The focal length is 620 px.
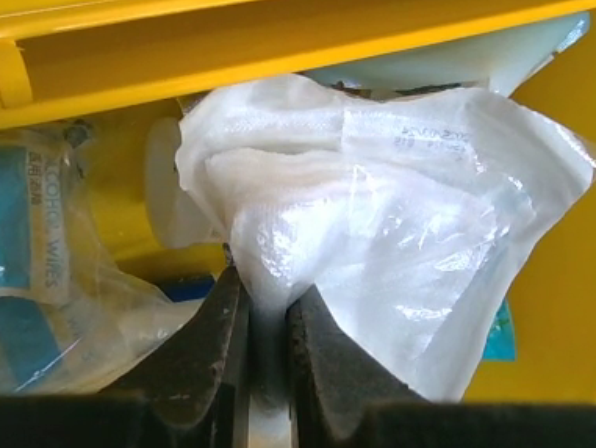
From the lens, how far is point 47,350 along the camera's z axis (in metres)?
0.192

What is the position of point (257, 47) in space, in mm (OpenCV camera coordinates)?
(-7, -30, 105)

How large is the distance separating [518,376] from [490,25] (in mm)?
164

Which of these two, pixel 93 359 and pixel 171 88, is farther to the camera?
pixel 93 359

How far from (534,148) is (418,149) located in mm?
27

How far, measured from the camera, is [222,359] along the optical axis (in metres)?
0.089

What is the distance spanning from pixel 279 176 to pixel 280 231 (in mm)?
14

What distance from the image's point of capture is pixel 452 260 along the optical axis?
148 millimetres

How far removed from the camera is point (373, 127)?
0.451ft

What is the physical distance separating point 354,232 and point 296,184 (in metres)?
0.018

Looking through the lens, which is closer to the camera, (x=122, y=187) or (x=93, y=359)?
(x=93, y=359)

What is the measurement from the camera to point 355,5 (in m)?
0.125

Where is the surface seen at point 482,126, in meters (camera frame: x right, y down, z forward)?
(0.043, -0.023, 0.142)

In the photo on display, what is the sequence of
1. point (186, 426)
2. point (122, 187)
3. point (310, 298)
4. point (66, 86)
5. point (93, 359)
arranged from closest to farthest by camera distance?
point (186, 426)
point (66, 86)
point (310, 298)
point (93, 359)
point (122, 187)

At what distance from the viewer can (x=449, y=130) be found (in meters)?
0.142

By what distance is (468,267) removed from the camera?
15.0 cm

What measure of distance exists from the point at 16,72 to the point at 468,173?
3.97 inches

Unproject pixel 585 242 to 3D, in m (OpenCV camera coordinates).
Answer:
(0.099, 0.006, 0.215)

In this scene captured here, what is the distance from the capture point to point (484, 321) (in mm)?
160

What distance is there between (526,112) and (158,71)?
8.4 centimetres

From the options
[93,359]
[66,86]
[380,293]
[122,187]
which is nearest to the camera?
[66,86]

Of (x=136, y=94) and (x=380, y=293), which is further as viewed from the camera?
(x=380, y=293)

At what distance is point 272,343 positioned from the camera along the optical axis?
0.128 m
